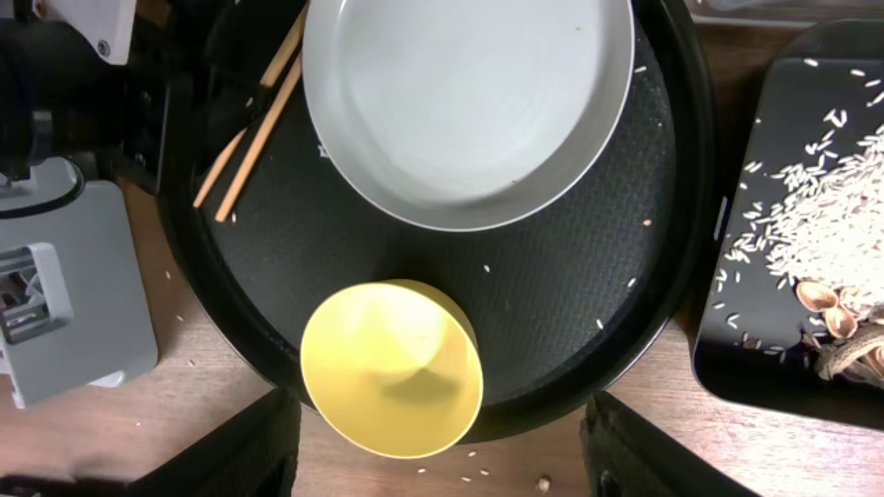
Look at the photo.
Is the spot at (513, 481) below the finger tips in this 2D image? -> Yep
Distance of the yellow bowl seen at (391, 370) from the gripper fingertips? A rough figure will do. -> 24 cm
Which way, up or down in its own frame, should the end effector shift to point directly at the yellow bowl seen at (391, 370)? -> Down
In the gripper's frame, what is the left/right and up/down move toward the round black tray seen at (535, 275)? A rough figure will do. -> Right: 6 cm, then down: 6 cm
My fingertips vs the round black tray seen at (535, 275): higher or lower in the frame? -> Lower
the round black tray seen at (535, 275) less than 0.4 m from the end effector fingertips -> Yep
